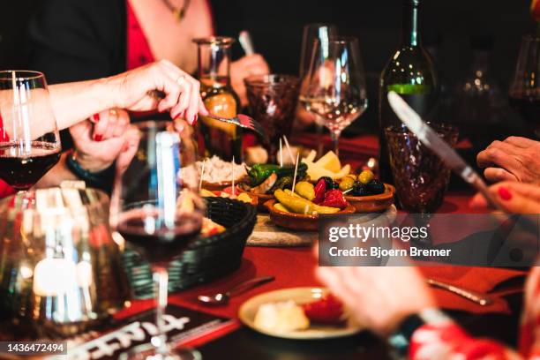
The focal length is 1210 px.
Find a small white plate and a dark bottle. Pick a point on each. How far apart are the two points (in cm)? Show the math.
Small white plate: pixel (299, 300), depth ≈ 136.1 cm
Dark bottle: pixel (218, 99), depth ≈ 197.7 cm
Difference in the image plane ≈ 29.2 cm
Depth difference = 197.7 - 136.1 = 61.6 cm
Distance = √(difference in the image plane² + depth difference²) = √(29.2² + 61.6²) = 68.2 cm
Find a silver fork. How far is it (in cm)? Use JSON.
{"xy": [236, 120], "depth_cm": 184.5}
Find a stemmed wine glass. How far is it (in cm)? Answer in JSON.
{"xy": [306, 58], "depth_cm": 217.8}
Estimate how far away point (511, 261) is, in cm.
150.9
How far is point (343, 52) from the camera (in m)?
1.956
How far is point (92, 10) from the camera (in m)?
2.429
